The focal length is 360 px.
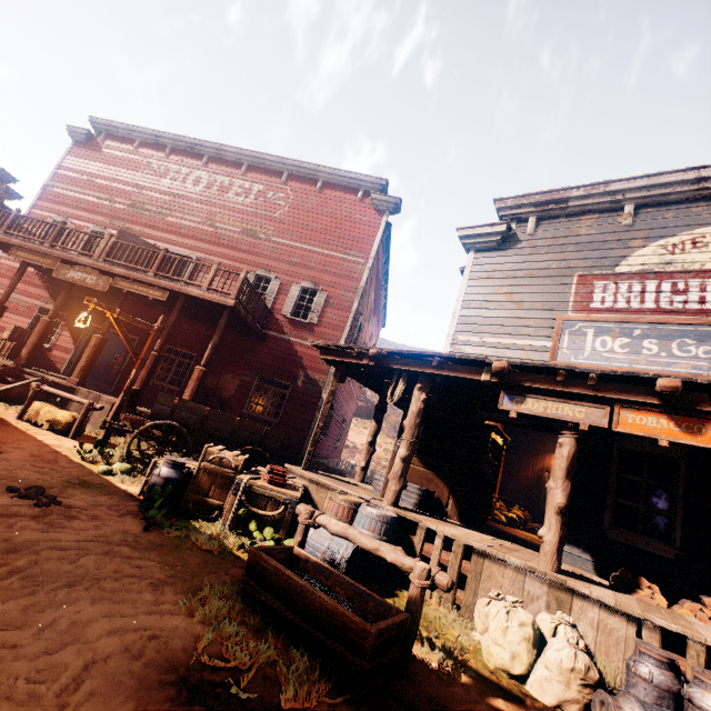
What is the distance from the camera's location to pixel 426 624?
4.39 meters

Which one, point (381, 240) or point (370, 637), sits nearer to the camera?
point (370, 637)

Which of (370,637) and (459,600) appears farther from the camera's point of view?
(459,600)

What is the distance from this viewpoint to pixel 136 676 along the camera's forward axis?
2.22m

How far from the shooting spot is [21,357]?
11.2 metres

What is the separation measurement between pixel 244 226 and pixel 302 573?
14.7 metres

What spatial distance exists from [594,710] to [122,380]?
50.8 ft

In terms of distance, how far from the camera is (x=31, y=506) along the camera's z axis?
4.10 meters

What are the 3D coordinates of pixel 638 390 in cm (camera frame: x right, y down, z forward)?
(375, 46, 471)

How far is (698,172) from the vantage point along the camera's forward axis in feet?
23.0

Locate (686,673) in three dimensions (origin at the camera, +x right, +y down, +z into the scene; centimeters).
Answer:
(346, 333, 372)

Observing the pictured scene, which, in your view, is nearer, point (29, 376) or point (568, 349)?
point (568, 349)

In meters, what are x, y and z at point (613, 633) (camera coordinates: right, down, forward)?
(2.98, 3.21, 4.10)

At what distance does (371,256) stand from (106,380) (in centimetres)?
1558

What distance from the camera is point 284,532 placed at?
516 cm

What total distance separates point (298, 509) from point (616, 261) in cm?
793

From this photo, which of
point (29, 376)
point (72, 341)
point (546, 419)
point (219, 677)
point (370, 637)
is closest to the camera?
point (219, 677)

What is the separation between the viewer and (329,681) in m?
2.61

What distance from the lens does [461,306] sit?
904 centimetres

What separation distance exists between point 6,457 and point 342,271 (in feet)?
37.4

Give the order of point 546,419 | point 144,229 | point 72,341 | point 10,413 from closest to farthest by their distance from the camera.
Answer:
point 546,419 < point 10,413 < point 72,341 < point 144,229

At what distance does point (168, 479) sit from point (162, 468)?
205mm

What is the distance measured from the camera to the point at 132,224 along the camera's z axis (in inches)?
622
